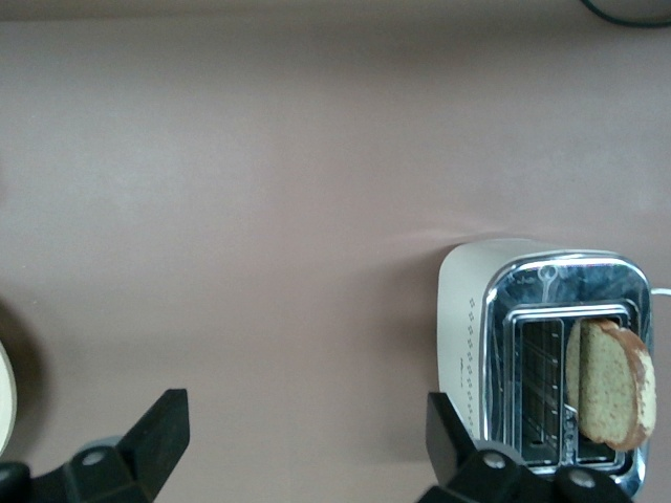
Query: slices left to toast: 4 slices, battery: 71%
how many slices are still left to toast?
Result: there are 4 slices left to toast.
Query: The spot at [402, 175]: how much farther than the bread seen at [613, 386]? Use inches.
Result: Along the optical axis, the spot at [402, 175] lies beyond the bread seen at [613, 386] by 7.1 inches.
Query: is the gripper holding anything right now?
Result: it doesn't look like it's holding anything
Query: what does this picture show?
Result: it shows a white and chrome toaster with a slice of bread in it on a plain surface, seen from above a black gripper.
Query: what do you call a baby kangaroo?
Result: a baby kangaroo is called a joey.
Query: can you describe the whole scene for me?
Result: a white toaster with a shiny metal top sits on the right side of a plain light surface, with a slice of bread sticking out of one of its slots. two black gripper fingers reach in from the bottom, and the edge of something round and white peeks in on the left. most of the surface is empty.
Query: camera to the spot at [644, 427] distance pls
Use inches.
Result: From the lens, the spot at [644, 427] is about 12.4 inches away.
